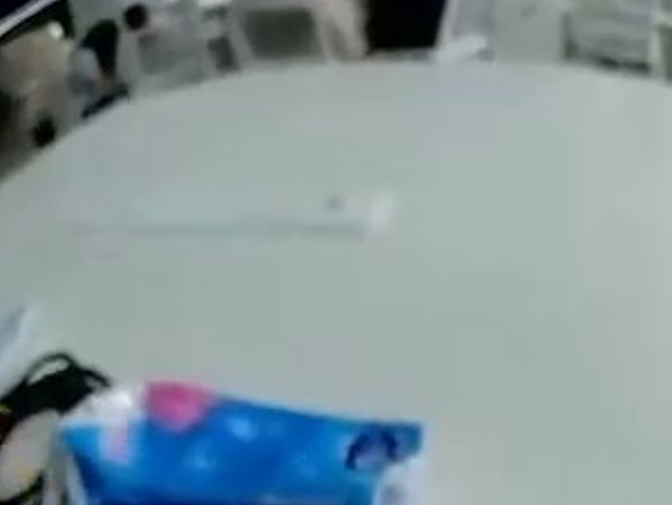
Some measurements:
Q1. Judging from the image, how far is the surface at 494,137 from the surface at 195,30 in mm?
A1. roughly 2642 millimetres

Q2. Could you estimate how much farther the surface at 39,23 is from the camera than the surface at 494,137 in mm?
A2. Looks like 3300 millimetres.

Q3. Estimate the camera's range to the surface at 195,30. (in mm)
A3. The surface at 195,30 sits about 2549 millimetres away.

Q4. The surface at 385,121 is how far from the camera in mm?
A4. The surface at 385,121 sits about 510 millimetres away.

Q5. Say the depth of the surface at 559,313. (in mm)
A5. That's 228 millimetres.

